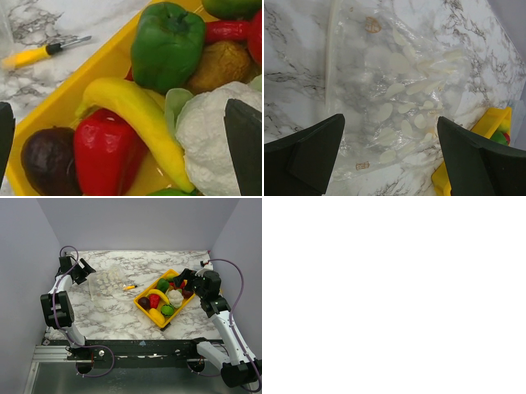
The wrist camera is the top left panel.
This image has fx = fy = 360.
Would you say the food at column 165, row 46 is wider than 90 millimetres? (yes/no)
No
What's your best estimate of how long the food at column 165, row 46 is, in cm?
About 9.1 centimetres
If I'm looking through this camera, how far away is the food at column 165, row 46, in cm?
About 33.1 centimetres
